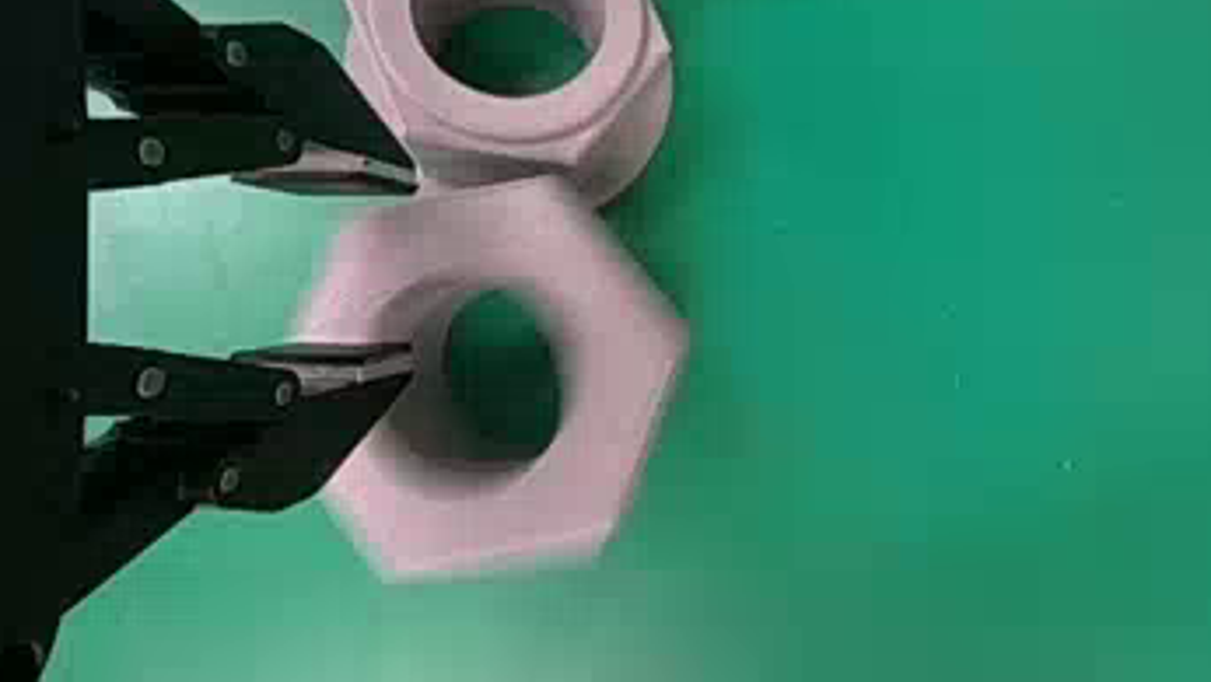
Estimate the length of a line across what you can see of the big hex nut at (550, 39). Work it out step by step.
True size: about 8.2 cm
Endpoints: (355, 23), (668, 50)
Size in pixels = sqrt((668 - 355)^2 + (50 - 23)^2) = 314 px
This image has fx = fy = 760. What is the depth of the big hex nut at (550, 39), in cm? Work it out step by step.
Distance = focal length * true size / size in pixels = 760 * 8.2 / 314 = 19.8 cm
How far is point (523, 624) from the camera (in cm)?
25.0
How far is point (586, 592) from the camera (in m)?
0.254
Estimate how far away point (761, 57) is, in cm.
27.6
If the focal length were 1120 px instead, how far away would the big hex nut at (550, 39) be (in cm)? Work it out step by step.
Distance = focal length * true size / size in pixels = 1120 * 8.2 / 314 = 29.2 cm
